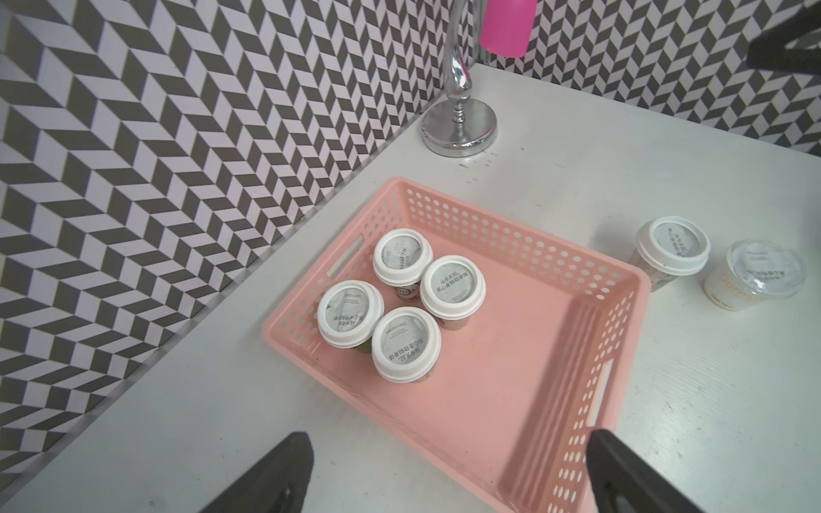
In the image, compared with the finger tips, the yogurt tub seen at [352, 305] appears higher.
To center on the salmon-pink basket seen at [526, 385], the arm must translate right.
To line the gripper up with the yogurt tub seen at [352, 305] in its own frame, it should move 9 cm left and 9 cm down.
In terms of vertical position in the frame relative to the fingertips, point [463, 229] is further up.
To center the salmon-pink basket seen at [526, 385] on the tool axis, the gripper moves 11 cm right and 17 cm down.
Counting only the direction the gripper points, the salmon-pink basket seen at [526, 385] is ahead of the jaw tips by 18 cm.
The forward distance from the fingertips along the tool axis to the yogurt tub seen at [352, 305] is 21 cm.
